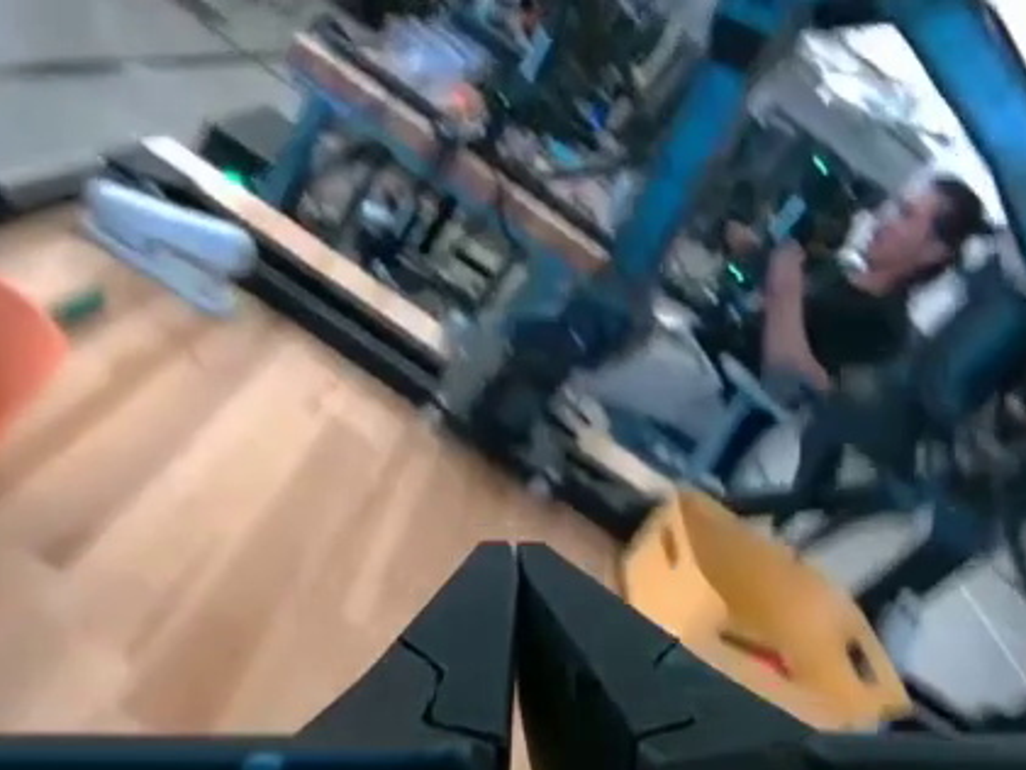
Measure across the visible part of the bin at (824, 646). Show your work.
True size ≈ 22.4 cm
Edge pixels: (639, 531), (907, 710)
Apparent size = sqrt((907 - 639)^2 + (710 - 531)^2) = 322 px
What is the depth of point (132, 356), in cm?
48.7
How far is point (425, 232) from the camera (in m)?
2.610
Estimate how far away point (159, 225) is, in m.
0.555
